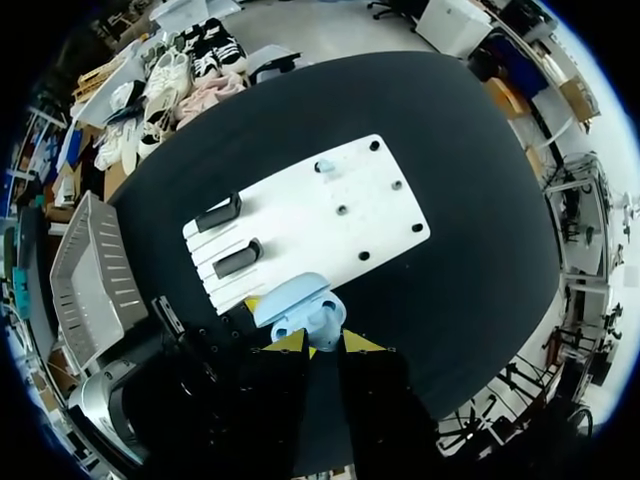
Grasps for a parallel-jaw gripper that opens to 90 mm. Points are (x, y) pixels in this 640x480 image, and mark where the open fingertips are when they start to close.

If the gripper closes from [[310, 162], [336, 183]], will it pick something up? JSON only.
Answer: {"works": true}

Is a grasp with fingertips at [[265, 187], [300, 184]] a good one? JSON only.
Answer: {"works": false, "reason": "misses"}

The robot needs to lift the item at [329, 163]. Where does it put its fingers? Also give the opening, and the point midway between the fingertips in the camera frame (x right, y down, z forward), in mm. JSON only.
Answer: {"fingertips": [[309, 169], [340, 173]], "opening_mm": 38, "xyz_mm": [0, -96, 241]}

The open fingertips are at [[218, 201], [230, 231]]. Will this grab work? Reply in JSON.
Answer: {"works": true}

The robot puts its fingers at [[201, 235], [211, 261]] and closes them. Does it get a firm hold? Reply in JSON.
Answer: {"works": false, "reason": "finger_hits_object"}

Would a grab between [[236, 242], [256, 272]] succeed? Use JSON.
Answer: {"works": false, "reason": "blocked"}

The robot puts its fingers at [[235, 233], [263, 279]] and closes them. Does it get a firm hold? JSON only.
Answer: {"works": false, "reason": "blocked"}

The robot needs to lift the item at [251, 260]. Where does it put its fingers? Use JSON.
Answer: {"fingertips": [[226, 241], [244, 285]]}

